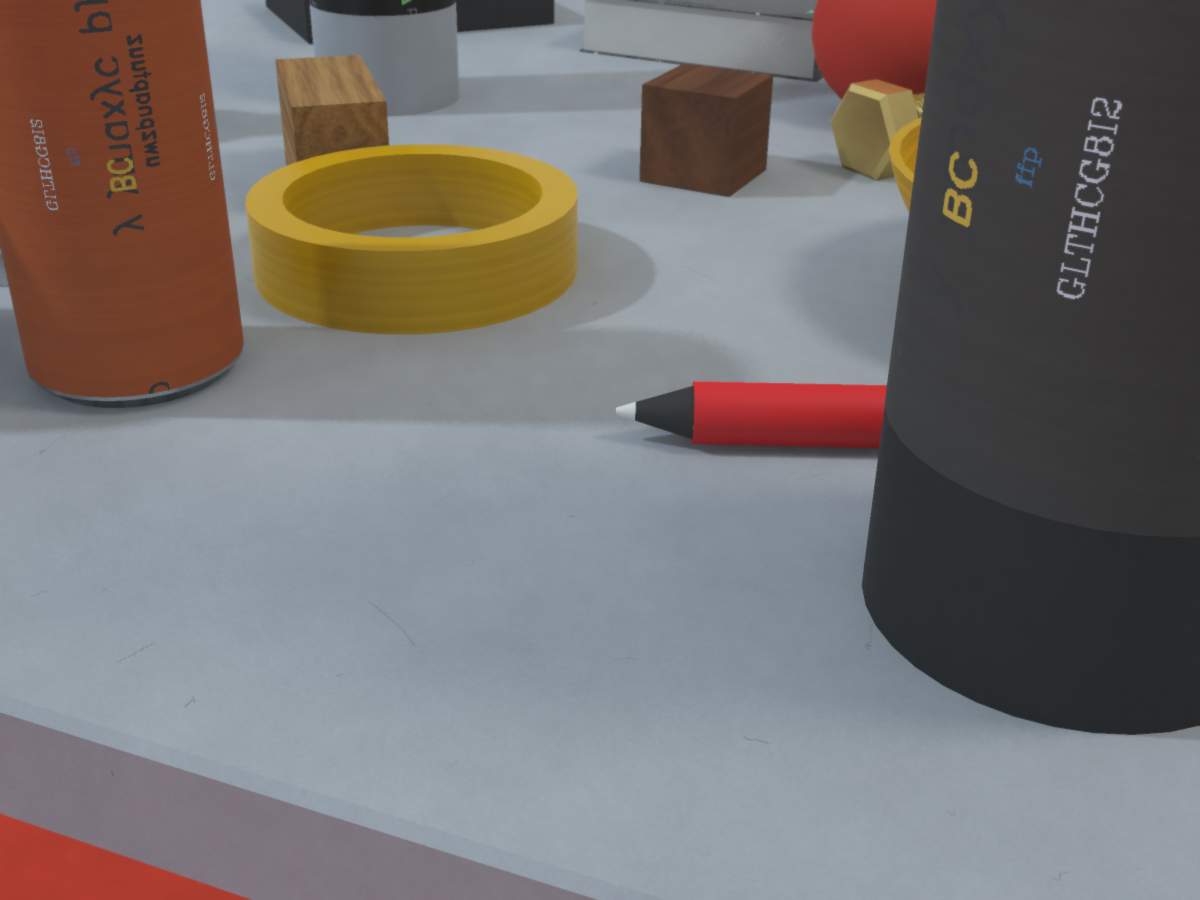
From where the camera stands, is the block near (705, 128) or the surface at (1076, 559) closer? the surface at (1076, 559)
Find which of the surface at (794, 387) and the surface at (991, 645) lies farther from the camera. the surface at (794, 387)
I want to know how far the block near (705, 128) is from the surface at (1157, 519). 0.288 metres
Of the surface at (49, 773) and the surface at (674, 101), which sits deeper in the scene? the surface at (674, 101)
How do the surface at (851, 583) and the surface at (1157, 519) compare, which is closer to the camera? the surface at (1157, 519)
